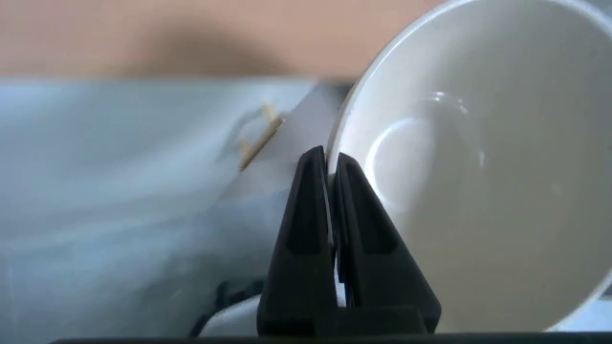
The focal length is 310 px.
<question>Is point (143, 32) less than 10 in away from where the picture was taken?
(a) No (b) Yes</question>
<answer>b</answer>
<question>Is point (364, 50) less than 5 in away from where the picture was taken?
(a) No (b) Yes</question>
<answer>a</answer>
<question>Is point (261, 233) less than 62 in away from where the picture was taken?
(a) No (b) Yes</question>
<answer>b</answer>
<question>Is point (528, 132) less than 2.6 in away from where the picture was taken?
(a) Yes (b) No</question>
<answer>b</answer>
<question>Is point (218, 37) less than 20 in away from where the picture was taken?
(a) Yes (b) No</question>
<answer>a</answer>
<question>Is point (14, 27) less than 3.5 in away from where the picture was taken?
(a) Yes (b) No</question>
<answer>b</answer>
